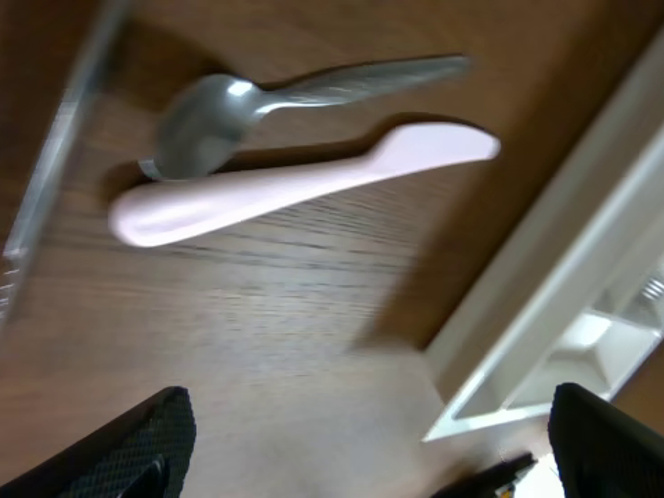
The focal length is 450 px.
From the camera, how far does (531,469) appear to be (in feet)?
2.51

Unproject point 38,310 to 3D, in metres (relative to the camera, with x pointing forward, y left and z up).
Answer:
(0.154, 0.095, -0.020)

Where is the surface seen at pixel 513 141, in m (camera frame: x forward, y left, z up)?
(0.228, -0.096, 0.056)

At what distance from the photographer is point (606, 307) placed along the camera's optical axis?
34.3 centimetres

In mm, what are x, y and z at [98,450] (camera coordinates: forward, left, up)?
(70, 34, -30)

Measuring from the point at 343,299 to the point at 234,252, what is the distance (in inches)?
2.84

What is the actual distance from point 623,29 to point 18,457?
33.8cm

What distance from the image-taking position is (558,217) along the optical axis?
0.25 meters

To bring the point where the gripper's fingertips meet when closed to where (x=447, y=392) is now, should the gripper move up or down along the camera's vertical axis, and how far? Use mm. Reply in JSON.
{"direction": "down", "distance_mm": 55}

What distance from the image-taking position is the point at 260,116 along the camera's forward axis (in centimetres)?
15.2

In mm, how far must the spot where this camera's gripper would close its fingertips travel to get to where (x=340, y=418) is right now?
225

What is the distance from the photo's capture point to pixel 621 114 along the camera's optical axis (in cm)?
23.7

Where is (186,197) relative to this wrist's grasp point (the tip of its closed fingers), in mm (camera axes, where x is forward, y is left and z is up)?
(56, 55, 51)

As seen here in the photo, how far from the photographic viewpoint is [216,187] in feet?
0.51

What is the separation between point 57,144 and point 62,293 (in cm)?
5.2

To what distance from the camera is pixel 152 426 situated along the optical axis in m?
0.08

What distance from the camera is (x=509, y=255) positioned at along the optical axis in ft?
0.89

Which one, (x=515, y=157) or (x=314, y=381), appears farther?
(x=314, y=381)

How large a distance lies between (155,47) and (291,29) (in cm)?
4.0

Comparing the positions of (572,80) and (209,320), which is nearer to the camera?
(209,320)

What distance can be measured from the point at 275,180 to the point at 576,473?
12.7 centimetres

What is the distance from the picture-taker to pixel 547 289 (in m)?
0.24

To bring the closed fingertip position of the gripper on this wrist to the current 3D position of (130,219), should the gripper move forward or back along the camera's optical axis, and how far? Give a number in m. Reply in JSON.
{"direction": "forward", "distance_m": 0.050}

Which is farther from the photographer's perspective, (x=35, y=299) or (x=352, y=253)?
(x=352, y=253)

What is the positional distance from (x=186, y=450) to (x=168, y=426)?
0.042 ft

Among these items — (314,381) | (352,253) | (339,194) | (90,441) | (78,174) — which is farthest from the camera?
(314,381)

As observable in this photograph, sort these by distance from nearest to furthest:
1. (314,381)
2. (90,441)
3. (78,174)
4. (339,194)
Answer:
1. (90,441)
2. (78,174)
3. (339,194)
4. (314,381)
